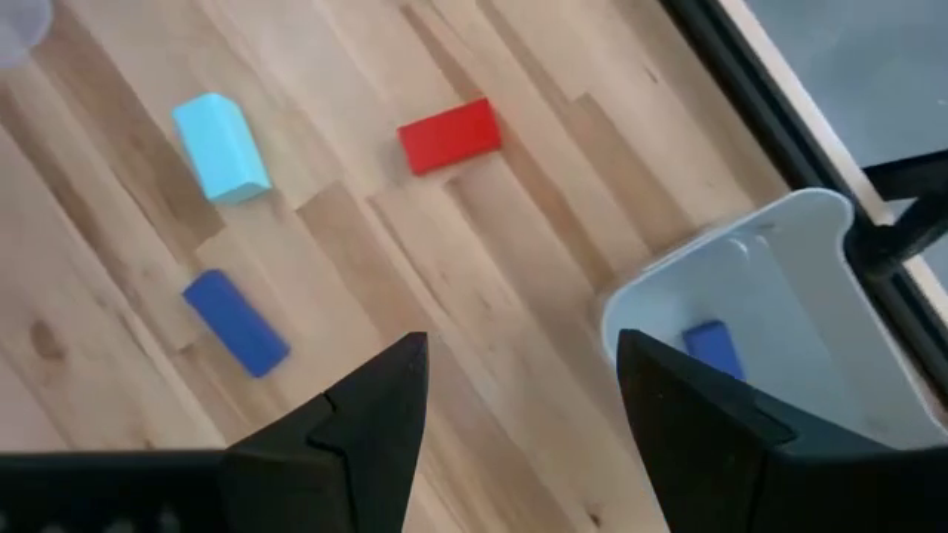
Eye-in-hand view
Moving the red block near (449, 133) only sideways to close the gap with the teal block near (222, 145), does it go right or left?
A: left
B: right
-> A: left
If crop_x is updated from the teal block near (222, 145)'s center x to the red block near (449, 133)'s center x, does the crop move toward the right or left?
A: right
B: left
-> A: right
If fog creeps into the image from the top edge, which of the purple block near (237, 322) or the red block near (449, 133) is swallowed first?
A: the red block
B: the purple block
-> A: the red block
